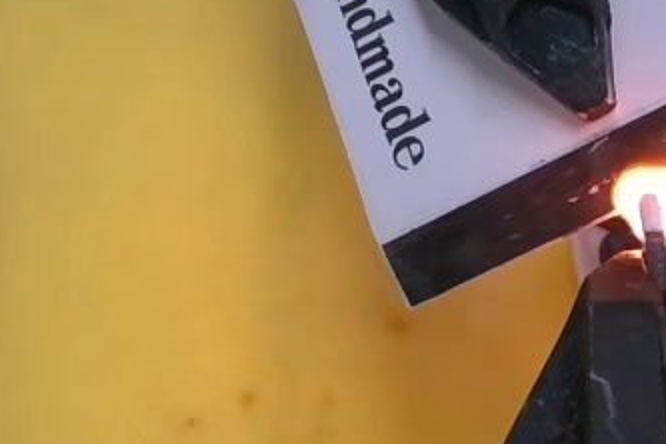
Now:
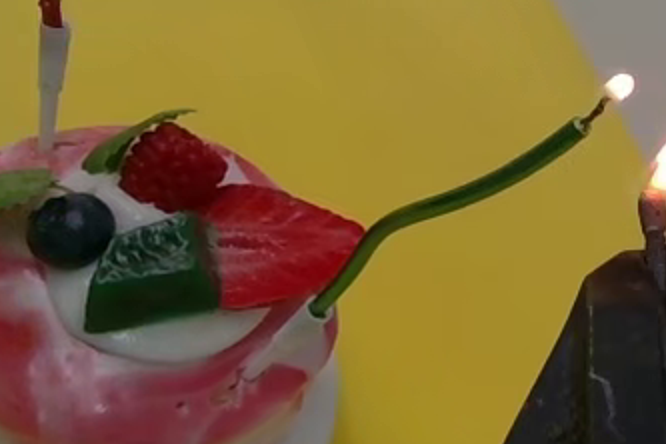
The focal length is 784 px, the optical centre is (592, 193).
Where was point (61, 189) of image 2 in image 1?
out of view
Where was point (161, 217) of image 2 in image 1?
out of view
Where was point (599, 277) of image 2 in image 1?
on the gripper
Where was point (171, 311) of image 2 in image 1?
out of view
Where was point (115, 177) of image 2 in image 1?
out of view
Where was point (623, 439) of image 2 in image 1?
on the gripper
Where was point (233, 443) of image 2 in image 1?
out of view
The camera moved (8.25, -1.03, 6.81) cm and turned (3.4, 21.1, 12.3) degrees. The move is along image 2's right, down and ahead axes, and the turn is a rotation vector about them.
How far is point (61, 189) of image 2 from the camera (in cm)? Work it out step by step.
Same point in image 1: out of view, so can't triangulate
Depth ≈ 15.0 cm
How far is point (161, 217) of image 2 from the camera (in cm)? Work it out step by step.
Same point in image 1: out of view, so can't triangulate
Depth ≈ 15.3 cm
